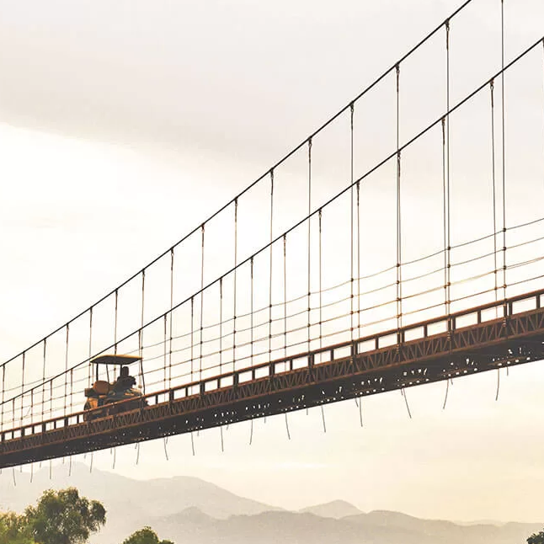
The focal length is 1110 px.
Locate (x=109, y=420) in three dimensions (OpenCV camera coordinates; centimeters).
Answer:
(-847, 773, 5747)

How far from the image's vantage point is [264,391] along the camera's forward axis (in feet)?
152

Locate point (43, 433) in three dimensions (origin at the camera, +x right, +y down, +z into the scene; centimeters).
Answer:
(-1301, 918, 6289)

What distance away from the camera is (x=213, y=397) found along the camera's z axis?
164 ft

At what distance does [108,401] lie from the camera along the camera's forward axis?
193 feet

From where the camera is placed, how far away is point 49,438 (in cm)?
6211

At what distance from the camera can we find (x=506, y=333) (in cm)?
3552

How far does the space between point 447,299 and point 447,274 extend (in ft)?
5.18

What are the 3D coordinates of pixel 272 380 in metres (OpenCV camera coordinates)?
(0.02, 4.49, 45.88)

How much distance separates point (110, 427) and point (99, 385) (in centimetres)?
325

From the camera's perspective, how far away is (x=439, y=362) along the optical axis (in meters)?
38.4

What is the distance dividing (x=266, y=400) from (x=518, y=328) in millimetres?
14779

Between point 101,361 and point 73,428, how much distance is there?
6.05 meters

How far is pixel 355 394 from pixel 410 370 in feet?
11.6

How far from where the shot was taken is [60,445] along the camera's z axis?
6181 centimetres

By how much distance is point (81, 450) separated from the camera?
6112 cm

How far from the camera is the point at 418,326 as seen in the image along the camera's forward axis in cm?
3877
